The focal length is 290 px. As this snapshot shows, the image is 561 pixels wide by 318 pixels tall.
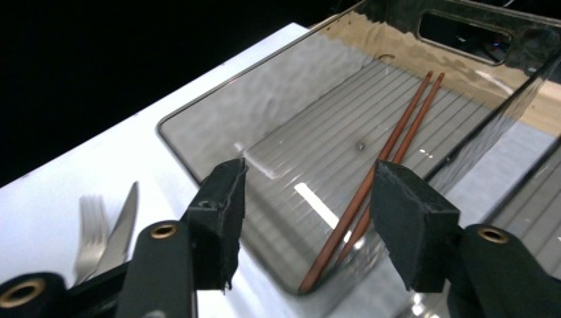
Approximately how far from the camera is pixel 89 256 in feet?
0.737

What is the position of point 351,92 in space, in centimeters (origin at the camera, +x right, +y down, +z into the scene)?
(7.3, -6.9, 29.8)

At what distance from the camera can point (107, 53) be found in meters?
0.357

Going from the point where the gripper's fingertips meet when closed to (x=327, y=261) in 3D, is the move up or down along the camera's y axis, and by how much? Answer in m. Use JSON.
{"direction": "down", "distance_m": 0.064}

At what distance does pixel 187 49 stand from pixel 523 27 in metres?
0.387

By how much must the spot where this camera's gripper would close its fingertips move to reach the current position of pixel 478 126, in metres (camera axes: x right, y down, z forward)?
(0.098, -0.024, 0.042)

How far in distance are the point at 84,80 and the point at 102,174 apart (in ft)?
0.486

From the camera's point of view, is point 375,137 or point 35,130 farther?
point 35,130

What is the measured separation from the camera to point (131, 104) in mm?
395

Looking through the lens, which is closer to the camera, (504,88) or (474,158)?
(474,158)

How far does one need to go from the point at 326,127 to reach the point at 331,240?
111 mm

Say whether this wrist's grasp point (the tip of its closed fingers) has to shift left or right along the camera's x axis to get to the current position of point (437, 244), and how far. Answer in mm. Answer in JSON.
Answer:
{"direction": "right", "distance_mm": 30}

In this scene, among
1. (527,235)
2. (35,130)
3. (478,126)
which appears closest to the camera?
(478,126)

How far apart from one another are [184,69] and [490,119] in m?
0.393

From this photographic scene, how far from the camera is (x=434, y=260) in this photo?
0.072 metres

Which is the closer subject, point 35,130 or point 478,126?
point 478,126

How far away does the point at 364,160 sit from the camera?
0.799 ft

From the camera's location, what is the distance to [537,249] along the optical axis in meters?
0.180

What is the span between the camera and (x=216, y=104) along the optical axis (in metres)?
0.224

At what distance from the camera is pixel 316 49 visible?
0.263 meters

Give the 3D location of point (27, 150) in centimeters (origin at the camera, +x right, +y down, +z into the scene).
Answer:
(-30.9, -1.1, 34.9)

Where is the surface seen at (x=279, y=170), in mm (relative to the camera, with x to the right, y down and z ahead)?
(0, 10, 252)

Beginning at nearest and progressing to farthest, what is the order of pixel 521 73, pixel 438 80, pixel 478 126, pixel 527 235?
pixel 478 126 < pixel 527 235 < pixel 521 73 < pixel 438 80

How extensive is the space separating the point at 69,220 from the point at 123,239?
6.6 centimetres

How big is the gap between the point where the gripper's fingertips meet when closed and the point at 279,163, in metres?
0.144

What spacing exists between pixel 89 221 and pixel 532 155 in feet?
1.168

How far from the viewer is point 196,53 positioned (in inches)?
17.09
